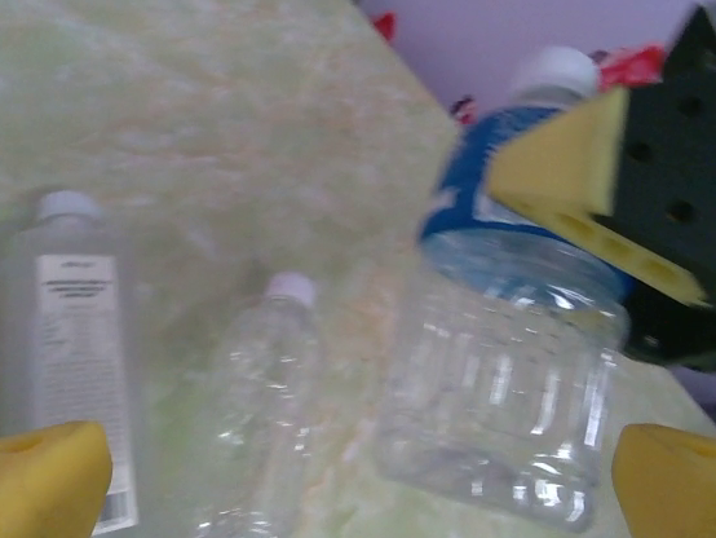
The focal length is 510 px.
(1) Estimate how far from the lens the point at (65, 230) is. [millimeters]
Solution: That's 252 mm.
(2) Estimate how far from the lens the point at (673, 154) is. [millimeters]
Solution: That's 124 mm.
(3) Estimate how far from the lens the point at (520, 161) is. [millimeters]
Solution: That's 146 mm.
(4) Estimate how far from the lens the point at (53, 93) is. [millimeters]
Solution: That's 358 mm.
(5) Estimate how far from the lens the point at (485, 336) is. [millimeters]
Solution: That's 161 mm.
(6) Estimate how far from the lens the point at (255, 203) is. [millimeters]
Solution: That's 396 mm.
